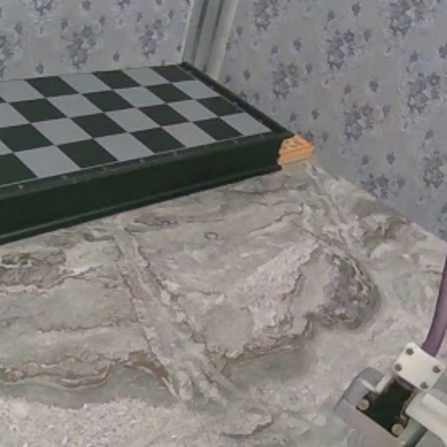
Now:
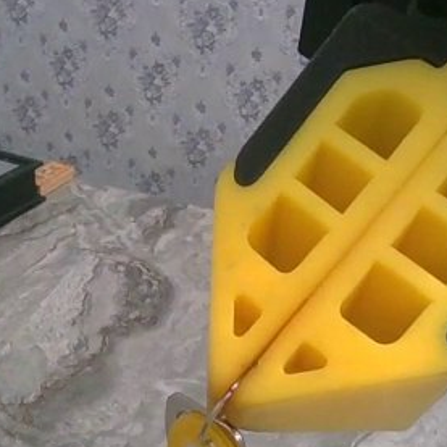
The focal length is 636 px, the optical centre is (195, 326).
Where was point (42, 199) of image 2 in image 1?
[278, 168]
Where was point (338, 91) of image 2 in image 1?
out of view
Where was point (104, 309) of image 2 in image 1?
[313, 295]
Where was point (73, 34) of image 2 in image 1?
[362, 20]
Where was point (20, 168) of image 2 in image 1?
[271, 134]
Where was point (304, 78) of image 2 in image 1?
moved
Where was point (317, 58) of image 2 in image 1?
moved
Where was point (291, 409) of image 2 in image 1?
moved
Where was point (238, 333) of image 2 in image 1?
moved
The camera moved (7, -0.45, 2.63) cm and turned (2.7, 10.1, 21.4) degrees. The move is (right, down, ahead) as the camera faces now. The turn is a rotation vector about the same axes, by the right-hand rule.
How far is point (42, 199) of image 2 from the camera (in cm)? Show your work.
Match in image 1: (278, 168)
Lens distortion: small
With the camera's turn undone = (278, 168) rotated by (-2.7, -10.1, -21.4) degrees = (111, 200)
Disparity in x = 111 − 42 = 69 px
Pixels from centre = 111 − 195 = -84 px
Depth = (focal length × move right − pixels from centre × move ahead) / disparity = (636 × 7 − (-84) × 2.63) / 69 = (4452 − (-220.92)) / 69 = 4672.92 / 69 = 67.7 cm
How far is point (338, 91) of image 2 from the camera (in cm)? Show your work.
Match in image 1: out of view, so can't triangulate
Estimated depth ≈ 10.3 cm
